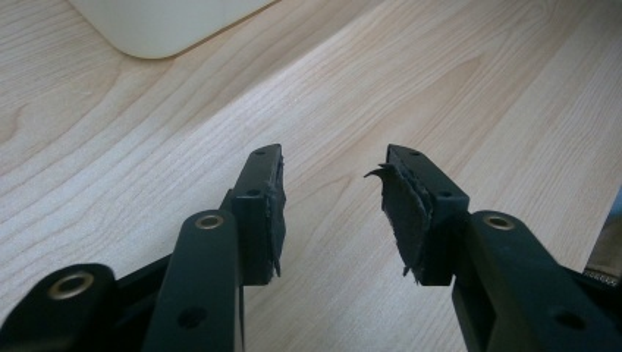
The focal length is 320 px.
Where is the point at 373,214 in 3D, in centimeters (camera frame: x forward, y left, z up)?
(16.3, -3.2, -2.0)

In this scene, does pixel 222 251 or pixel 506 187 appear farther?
pixel 506 187

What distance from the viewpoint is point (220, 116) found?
17.0cm

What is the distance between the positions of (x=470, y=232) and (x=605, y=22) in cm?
33.4

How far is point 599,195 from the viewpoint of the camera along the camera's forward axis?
0.196m

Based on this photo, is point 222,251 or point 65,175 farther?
point 65,175

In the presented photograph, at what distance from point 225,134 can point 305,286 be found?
86 millimetres

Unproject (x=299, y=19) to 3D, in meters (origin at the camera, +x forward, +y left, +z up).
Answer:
(0.210, 0.007, 0.104)

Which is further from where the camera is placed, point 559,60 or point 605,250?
point 559,60

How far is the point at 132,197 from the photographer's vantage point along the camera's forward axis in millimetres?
145

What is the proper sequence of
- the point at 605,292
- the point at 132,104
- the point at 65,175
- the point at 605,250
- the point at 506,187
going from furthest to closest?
1. the point at 605,250
2. the point at 506,187
3. the point at 132,104
4. the point at 65,175
5. the point at 605,292

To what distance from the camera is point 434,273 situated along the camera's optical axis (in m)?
0.081

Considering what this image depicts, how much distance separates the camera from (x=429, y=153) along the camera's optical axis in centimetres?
18.5

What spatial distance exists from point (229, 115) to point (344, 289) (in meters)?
0.106

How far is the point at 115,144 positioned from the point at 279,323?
11.4cm

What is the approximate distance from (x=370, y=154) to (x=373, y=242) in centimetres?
4.9

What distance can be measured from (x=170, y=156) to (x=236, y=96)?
0.049 m

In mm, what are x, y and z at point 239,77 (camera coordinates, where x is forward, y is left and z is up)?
(183, 41, 57)

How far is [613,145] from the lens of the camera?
0.710 feet

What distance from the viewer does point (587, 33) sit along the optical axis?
26.6 cm

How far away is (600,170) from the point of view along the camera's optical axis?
0.205 metres

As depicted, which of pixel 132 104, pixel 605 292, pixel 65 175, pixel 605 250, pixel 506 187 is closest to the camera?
pixel 605 292

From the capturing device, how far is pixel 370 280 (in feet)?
0.490
